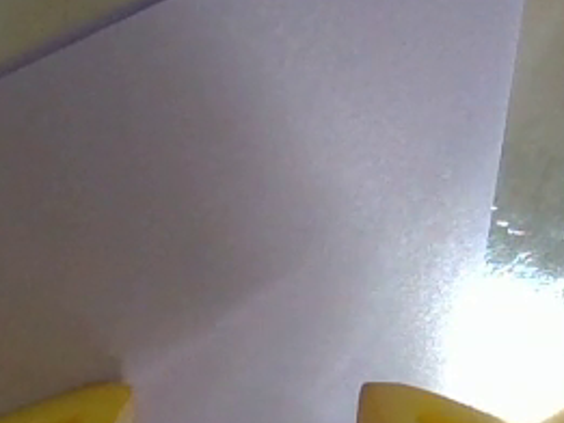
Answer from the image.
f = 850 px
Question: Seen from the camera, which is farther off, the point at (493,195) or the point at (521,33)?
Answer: point at (493,195)

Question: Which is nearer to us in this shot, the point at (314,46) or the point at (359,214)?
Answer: point at (314,46)

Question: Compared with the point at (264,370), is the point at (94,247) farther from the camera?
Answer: no

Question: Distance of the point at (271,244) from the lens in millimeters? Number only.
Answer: 103

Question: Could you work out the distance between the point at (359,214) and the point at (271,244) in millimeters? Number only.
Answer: 18

